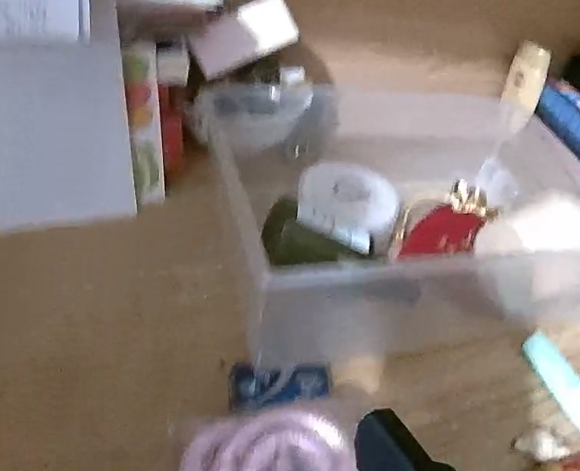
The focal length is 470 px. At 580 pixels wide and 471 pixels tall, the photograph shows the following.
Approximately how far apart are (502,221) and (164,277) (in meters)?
0.204

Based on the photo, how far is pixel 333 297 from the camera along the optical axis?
0.639 feet

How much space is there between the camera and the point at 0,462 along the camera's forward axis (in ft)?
0.553

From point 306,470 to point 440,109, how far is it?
0.885 feet

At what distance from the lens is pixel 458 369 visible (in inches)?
9.94

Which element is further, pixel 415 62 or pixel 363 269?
pixel 415 62

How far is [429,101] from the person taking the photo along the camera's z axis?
0.328 m

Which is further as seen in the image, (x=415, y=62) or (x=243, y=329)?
(x=415, y=62)

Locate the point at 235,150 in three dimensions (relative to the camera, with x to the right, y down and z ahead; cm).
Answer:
(-3.6, -5.9, 32.5)

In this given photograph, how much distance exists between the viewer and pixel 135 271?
0.875ft

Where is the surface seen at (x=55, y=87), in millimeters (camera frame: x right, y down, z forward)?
(-123, -84, 227)

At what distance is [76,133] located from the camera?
25.0cm

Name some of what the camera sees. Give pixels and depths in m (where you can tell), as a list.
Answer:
- clear box (435, 277)
- red pouch (435, 235): 0.299 m
- green bottle (301, 243): 0.228 m
- white jar (347, 197): 0.287 m

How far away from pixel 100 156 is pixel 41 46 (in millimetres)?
80

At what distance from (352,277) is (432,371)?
4.11 inches

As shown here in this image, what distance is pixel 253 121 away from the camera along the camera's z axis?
30.8 centimetres

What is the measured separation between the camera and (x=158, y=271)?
0.884 feet
